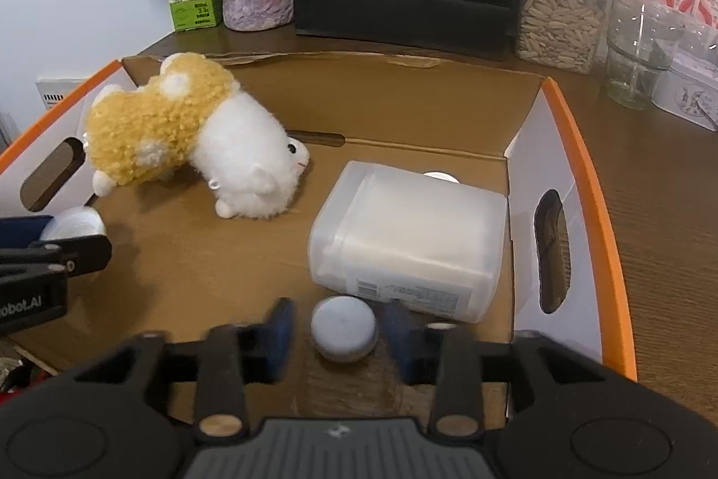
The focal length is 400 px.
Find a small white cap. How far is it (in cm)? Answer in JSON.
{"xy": [344, 321], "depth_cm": 17.2}
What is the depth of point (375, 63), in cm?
24.6
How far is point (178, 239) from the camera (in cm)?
23.3
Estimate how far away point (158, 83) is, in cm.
21.6
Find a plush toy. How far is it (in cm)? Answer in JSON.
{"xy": [194, 115], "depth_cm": 21.8}
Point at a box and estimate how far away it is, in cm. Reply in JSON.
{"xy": [185, 271], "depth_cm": 21.5}
